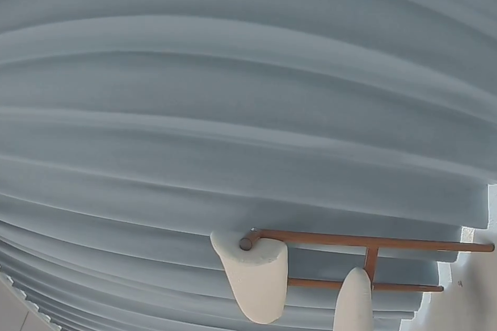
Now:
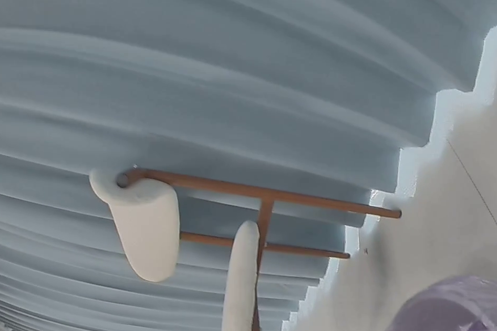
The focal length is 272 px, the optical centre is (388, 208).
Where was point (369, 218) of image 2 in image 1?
[462, 254]
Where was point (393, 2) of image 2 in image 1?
[469, 56]
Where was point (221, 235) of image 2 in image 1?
[326, 278]
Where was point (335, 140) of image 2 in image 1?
[427, 186]
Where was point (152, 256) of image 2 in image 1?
[261, 301]
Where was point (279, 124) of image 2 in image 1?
[376, 178]
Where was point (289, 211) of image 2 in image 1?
[387, 253]
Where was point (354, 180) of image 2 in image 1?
[446, 220]
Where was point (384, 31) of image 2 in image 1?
[467, 85]
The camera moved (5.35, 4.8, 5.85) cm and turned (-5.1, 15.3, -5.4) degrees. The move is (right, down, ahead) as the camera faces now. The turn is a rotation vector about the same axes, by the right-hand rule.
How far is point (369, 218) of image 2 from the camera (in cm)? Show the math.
Match in image 1: (462, 254)
Lens distortion: small
Corrected for the turn = (462, 254) rotated by (5.1, -15.3, 5.4) degrees = (384, 231)
Disparity in x = 384 - 369 = 15 px
Pixels from centre = 384 - 388 = -4 px
Depth = (focal length · move right - pixels from centre · move ahead) / disparity = (272 · 5.35 - (-4) · 5.85) / 15 = (1455.2 - (-23.4)) / 15 = 1478.6 / 15 = 98.6 cm
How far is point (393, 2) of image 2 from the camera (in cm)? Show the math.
Match in image 1: (469, 56)
Lens distortion: too large to triangulate
Depth by eye ≈ 44.8 cm
